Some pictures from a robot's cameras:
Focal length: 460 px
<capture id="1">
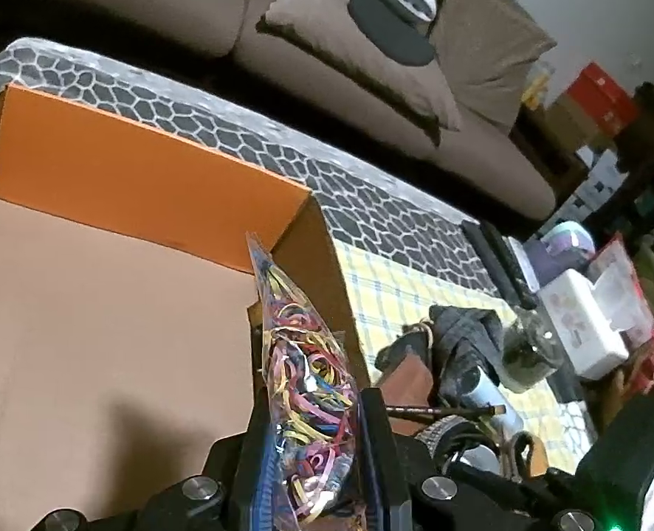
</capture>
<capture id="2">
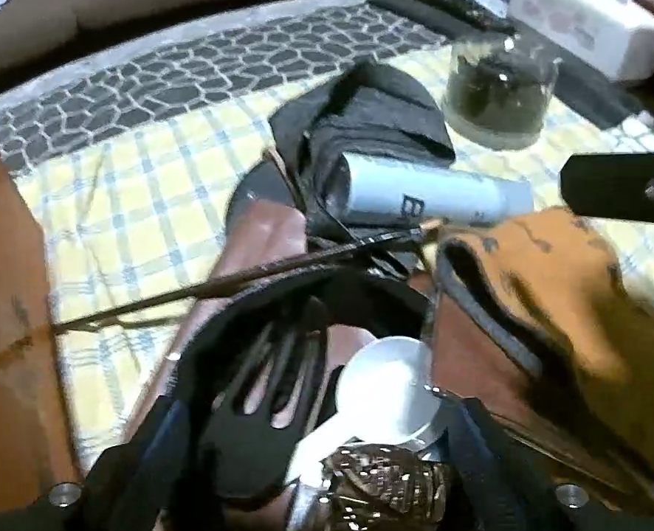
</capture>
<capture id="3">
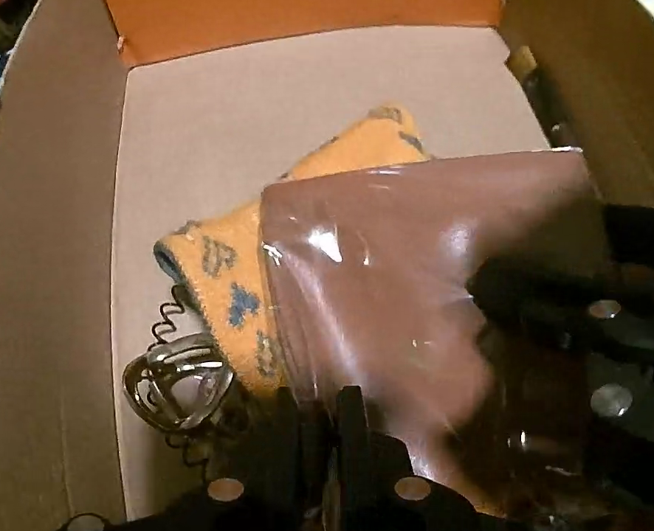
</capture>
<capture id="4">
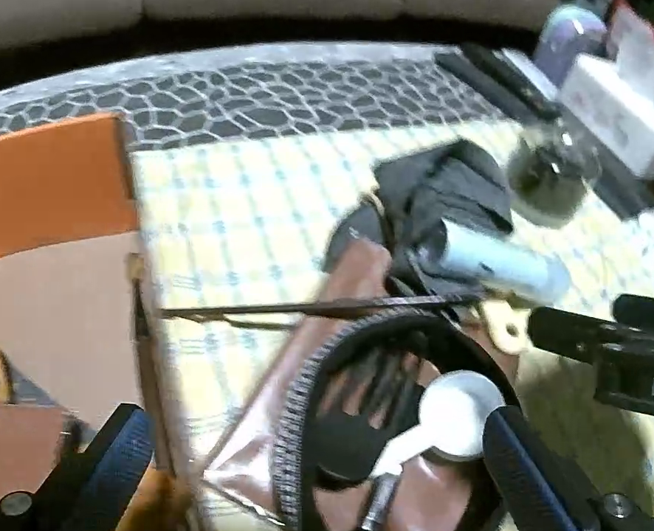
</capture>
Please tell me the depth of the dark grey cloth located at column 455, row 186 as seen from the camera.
321 millimeters.
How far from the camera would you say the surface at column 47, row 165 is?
238 millimeters.
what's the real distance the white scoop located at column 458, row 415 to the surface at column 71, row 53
981 millimeters.
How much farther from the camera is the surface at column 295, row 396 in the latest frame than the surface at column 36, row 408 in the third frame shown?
92 millimeters.
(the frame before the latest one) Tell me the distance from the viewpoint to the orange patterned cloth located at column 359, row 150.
168 millimeters.
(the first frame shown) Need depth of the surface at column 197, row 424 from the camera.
259 millimeters.
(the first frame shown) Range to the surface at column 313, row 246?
314 millimeters.
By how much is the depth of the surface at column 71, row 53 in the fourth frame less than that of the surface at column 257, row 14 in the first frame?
166 millimeters.
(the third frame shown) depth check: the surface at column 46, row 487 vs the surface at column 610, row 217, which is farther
The surface at column 610, row 217.
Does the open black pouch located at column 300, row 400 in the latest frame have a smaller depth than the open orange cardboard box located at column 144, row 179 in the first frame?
Yep.
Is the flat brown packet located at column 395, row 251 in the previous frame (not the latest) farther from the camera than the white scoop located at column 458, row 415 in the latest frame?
Nope.
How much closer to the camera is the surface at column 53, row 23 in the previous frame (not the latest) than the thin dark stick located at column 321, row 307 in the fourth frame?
116 millimeters.
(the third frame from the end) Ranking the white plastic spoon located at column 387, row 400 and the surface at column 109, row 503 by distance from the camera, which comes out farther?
The white plastic spoon located at column 387, row 400.
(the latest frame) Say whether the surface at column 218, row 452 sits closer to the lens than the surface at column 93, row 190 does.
Yep.
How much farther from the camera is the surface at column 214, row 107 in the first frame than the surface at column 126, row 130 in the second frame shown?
188 millimeters.
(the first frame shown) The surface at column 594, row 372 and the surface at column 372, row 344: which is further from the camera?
The surface at column 594, row 372.
